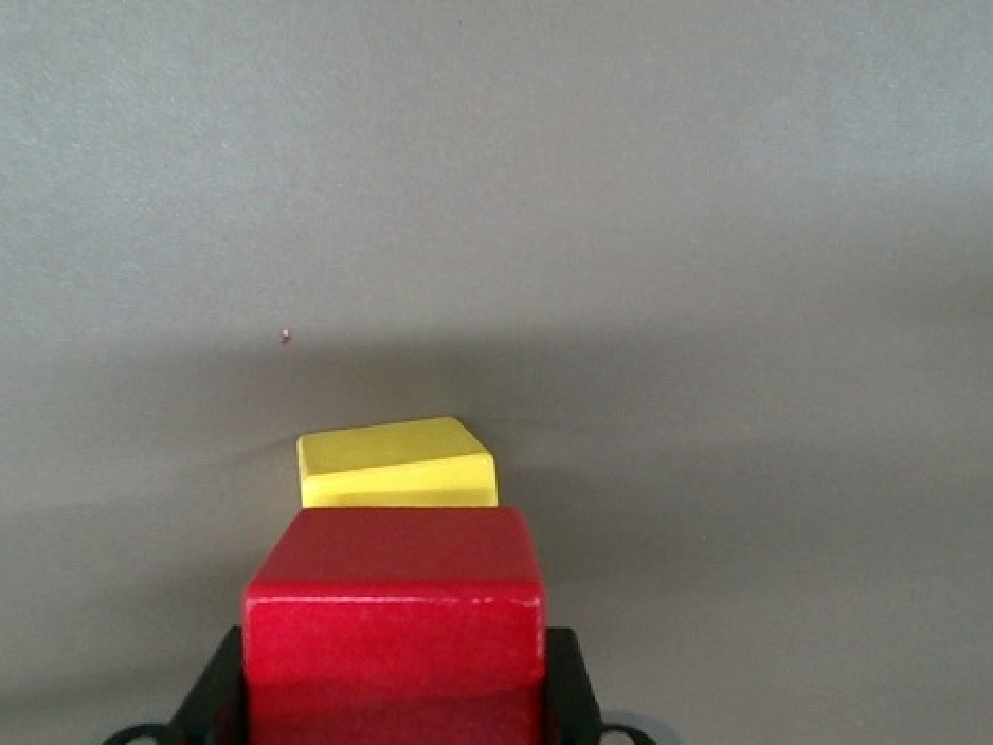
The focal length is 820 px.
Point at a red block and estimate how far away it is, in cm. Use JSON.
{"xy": [390, 619], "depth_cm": 13.7}
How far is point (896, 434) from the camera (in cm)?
29.7
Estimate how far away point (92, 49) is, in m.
0.22
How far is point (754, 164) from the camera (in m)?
0.27
